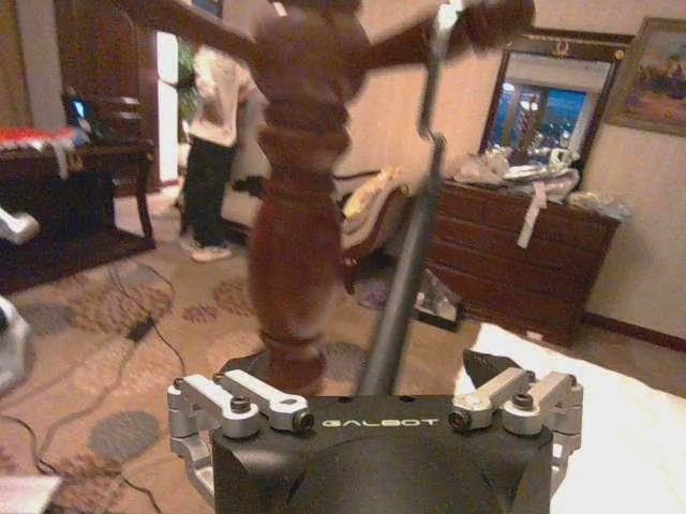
- depth at point column 617, row 191: 2.89 meters
- camera range to the brown pole stand at column 295, row 214: 0.33 meters
- point column 630, row 99 depth value: 2.70 meters
- point column 592, row 336 camera depth: 3.03 meters
- point column 473, row 178 distance from viewpoint: 2.81 meters
- point-to-point distance the brown pole stand at column 295, row 214–point column 497, row 110: 3.08 meters
